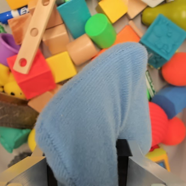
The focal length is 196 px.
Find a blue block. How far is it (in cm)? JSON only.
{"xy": [173, 100], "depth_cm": 34.8}
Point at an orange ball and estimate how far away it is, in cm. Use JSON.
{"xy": [180, 69], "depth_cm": 33.0}
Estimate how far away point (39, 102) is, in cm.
36.1
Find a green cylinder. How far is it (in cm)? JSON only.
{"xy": [100, 30], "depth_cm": 32.0}
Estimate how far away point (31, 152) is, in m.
0.428
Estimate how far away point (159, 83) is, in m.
0.402
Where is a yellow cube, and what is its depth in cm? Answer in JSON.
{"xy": [61, 66], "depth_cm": 34.4}
